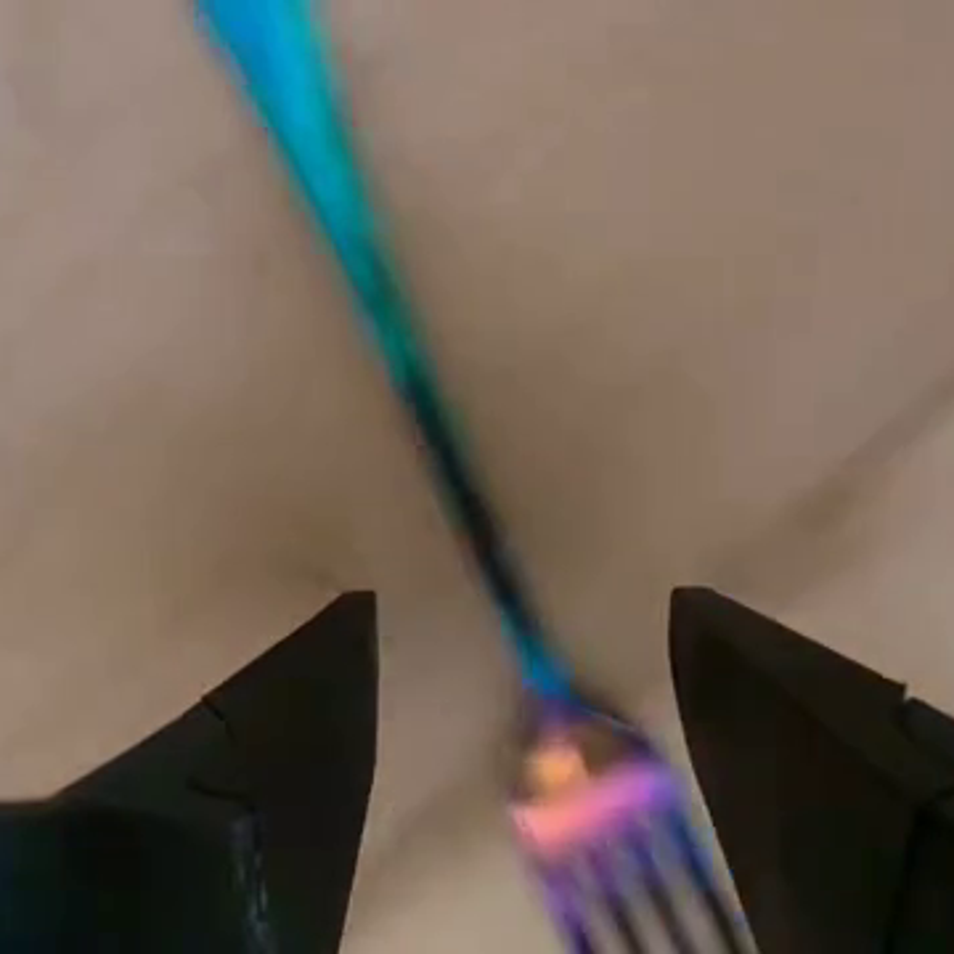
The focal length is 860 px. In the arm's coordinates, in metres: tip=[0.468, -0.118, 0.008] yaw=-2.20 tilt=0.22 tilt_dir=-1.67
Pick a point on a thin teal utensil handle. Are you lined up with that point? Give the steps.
Thin teal utensil handle: pixel (298, 96)
Going straight down, the gripper lands at: (497, 597)
Gap right in the image ~ -0.025 m
Gap up in the image ~ 0.066 m
Image right, in the arm's axes = (cos(yaw), sin(yaw)) = (cos(-2.20), sin(-2.20)) = (-0.589, -0.808)
Image up, in the arm's axes = (-sin(yaw), cos(yaw)) = (0.808, -0.589)
Move = gap right * image right + gap up * image up = -0.025 * (-0.589, -0.808) + 0.066 * (0.808, -0.589) = (0.068, -0.019) m
Goal = tip + move = (0.468, -0.118) + (0.068, -0.019) = (0.536, -0.137) m
Length of the move = sqrt(0.068**2 + (-0.019)**2) = 0.071 m
Lined up (within 0.02 m)? 0.071 >= 0.02, so no
